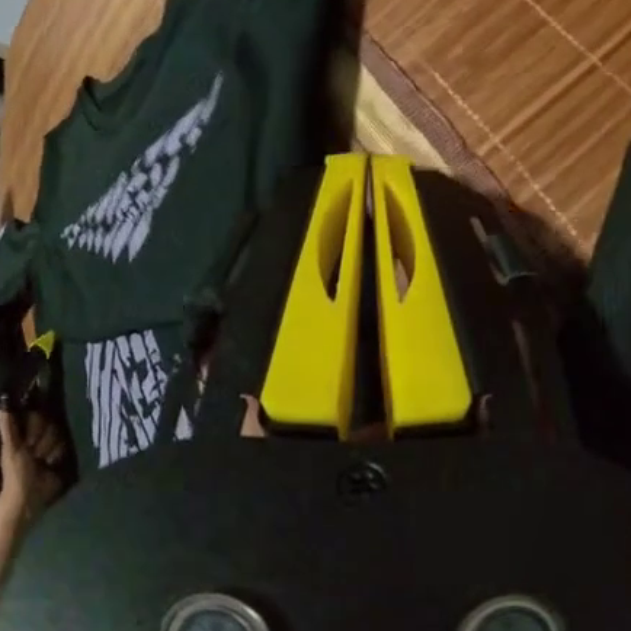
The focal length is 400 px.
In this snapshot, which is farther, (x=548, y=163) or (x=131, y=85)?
(x=131, y=85)

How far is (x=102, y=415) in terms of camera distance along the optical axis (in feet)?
1.497

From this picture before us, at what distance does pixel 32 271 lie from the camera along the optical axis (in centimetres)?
57.9

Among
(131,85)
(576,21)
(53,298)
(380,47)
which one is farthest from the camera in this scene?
(53,298)

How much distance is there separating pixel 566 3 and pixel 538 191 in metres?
0.105

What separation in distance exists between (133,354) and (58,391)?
0.869 feet

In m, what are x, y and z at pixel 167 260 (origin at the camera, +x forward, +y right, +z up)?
(0.339, -0.127, 0.041)

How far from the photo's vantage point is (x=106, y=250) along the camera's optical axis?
41.8cm

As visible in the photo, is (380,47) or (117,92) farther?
(117,92)

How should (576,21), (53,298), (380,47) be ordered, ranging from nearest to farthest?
(576,21) < (380,47) < (53,298)

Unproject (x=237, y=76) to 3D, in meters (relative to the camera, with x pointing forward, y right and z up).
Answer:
(0.268, -0.065, 0.175)

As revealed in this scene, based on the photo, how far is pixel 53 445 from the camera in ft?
1.830

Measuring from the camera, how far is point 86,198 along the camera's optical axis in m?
0.455

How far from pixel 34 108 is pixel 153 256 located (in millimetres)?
675

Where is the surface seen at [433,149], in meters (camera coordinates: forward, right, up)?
(0.191, 0.061, 0.084)

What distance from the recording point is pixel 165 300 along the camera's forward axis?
0.345 meters

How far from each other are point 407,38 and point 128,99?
335mm

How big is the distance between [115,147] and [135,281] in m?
0.160

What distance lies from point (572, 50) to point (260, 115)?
0.202m

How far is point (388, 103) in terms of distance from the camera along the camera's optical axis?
0.202m

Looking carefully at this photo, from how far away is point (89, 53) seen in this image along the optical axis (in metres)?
0.496

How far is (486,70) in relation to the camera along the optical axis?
0.168 meters
